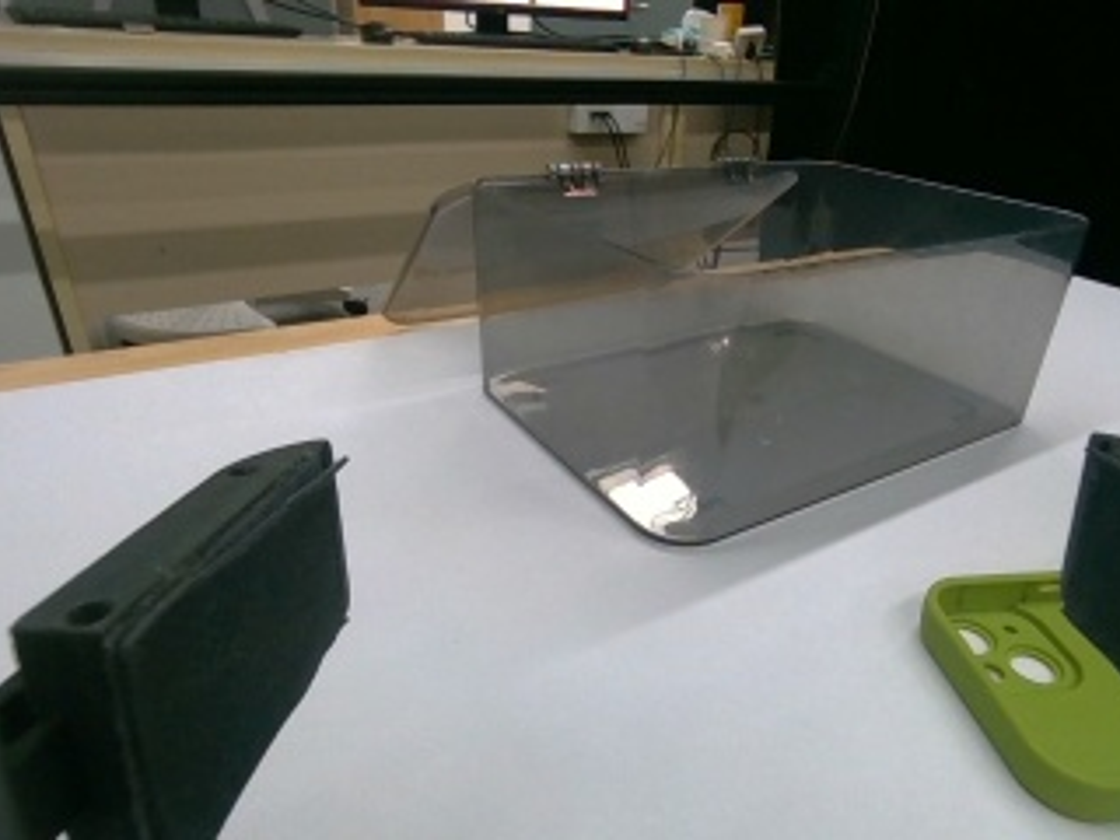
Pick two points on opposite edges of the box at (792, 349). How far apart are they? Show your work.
Actual span ≈ 24.9 cm
Endpoints: (483, 357), (1043, 344)
Apparent span = √((1043 - 483)² + (357 - 344)²) = 560 px
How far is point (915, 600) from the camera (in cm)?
24.3
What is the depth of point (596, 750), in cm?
18.5
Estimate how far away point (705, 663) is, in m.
0.214
